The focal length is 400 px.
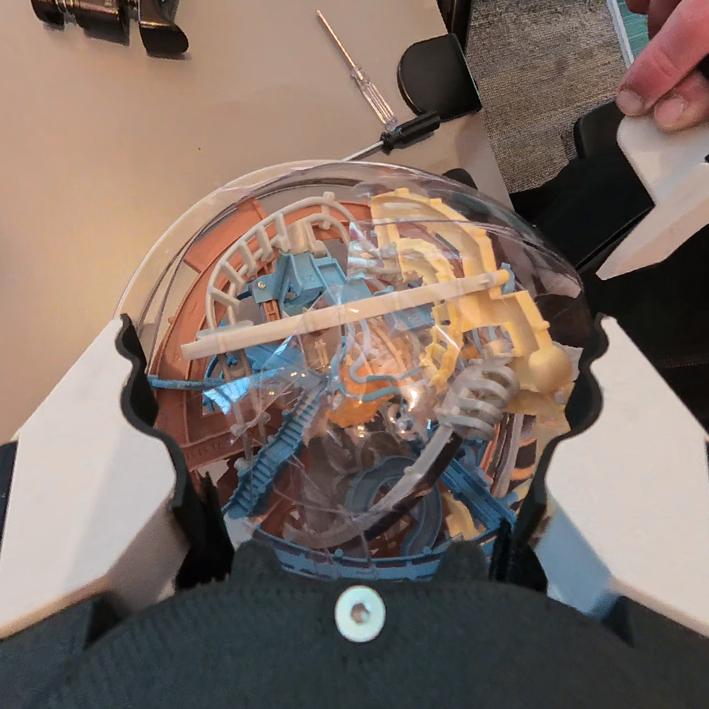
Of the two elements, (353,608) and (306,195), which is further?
(306,195)

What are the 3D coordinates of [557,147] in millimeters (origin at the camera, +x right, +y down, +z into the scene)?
(710, -722, 1331)

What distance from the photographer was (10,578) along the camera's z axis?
0.195 feet

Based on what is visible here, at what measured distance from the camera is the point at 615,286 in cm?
28.6

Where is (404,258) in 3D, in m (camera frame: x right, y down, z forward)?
(0.018, -0.034, 0.135)

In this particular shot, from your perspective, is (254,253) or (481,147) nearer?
(254,253)

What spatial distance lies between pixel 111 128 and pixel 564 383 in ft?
0.921

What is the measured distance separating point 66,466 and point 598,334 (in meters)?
0.126

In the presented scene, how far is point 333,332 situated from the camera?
12.7 centimetres

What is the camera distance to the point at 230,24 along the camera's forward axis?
0.257 metres

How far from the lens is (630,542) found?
0.061 metres

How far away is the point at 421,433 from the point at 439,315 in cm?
3.8

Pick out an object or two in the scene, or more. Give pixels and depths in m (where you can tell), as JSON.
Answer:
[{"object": "pale tabletop", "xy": [42, 119], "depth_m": 0.226}, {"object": "clear-handled screwdriver", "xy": [359, 73]}]

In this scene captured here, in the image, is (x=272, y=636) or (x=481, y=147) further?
(x=481, y=147)

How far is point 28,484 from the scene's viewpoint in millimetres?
72

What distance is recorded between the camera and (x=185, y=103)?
25.0cm

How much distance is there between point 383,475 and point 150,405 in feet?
0.227

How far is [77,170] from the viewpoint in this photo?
23.3 cm
